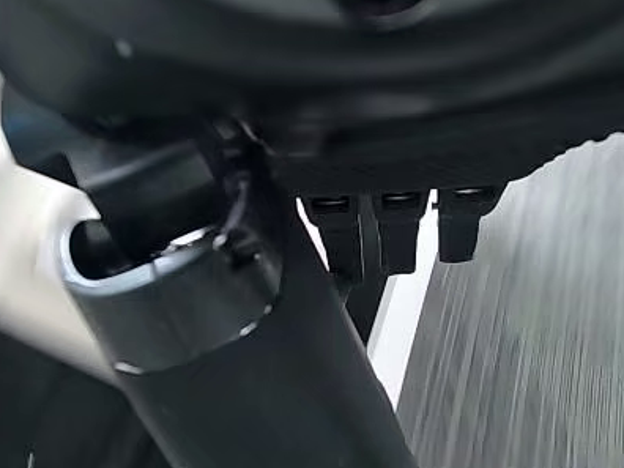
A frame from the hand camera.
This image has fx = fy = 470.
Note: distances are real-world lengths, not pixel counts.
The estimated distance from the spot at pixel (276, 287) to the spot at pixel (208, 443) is 2.5 cm.
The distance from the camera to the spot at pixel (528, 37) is 5.2 cm.
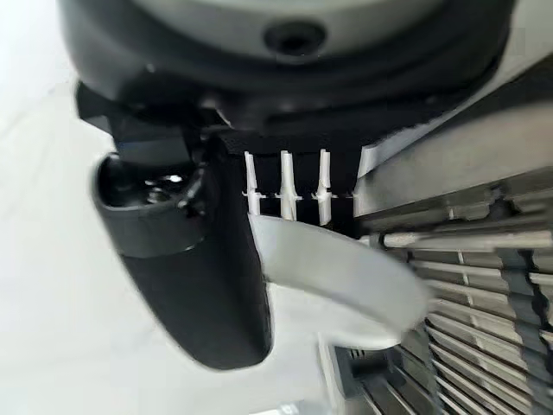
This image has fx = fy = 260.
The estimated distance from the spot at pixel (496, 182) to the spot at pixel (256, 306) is 8.6 cm.
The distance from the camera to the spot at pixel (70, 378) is 44.9 cm.
